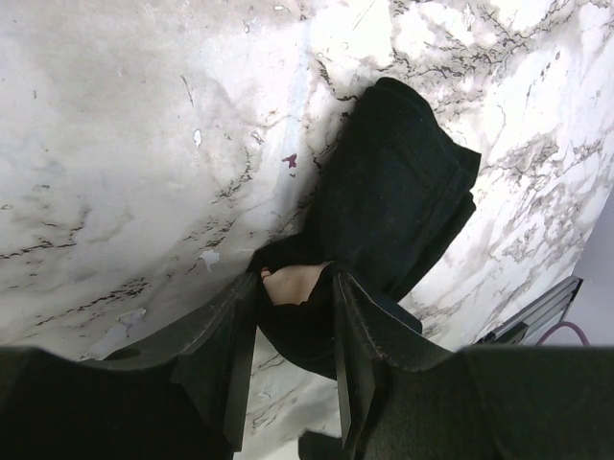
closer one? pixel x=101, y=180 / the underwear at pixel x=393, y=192 That's pixel x=101, y=180.
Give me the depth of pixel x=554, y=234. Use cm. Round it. Pixel x=554, y=234 sits about 43 cm away.
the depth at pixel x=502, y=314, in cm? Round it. I'd say 43 cm.
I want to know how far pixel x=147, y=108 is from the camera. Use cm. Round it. Roughly 10 cm.
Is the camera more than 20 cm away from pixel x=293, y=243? No.
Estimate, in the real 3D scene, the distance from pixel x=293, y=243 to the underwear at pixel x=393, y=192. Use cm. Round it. Roughly 5 cm in a straight line.
